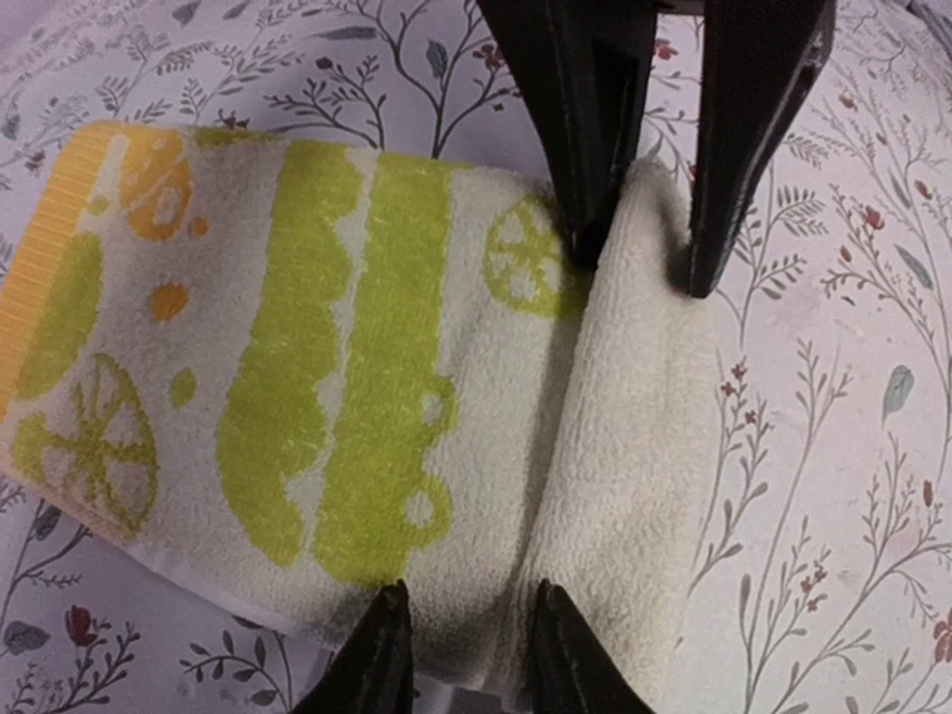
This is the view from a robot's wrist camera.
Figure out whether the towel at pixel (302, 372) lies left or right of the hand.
left

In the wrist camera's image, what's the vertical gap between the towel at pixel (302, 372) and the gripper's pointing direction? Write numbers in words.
three centimetres up

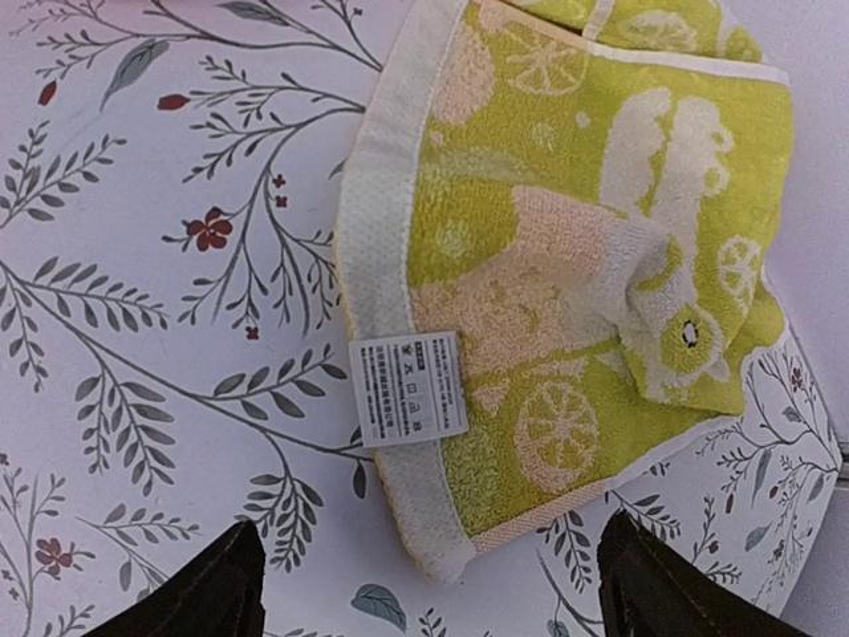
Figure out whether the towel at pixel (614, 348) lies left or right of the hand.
right

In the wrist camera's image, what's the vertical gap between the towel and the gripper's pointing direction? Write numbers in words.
one centimetre up

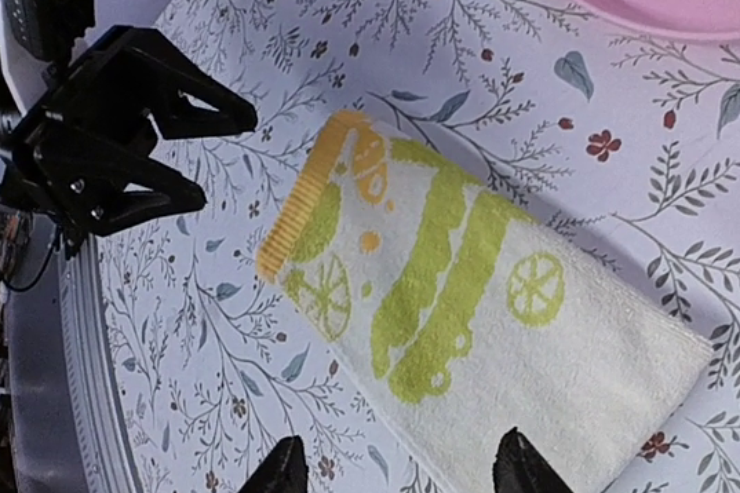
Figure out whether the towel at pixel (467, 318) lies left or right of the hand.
right

